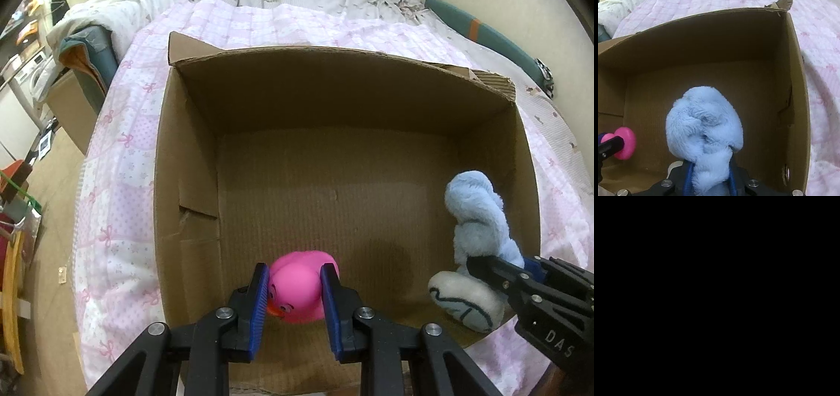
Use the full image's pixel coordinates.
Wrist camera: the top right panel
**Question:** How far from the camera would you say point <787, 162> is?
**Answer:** About 12.2 centimetres

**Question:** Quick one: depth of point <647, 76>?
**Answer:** About 23.9 centimetres

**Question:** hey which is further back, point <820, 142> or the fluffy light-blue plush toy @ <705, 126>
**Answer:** Point <820, 142>

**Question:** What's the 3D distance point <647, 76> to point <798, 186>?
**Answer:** About 26.7 centimetres

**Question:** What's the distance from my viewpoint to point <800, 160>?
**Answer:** About 8.7 centimetres

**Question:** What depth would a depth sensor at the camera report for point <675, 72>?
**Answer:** About 22.6 centimetres

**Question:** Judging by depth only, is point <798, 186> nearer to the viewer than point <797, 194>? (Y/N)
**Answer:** N

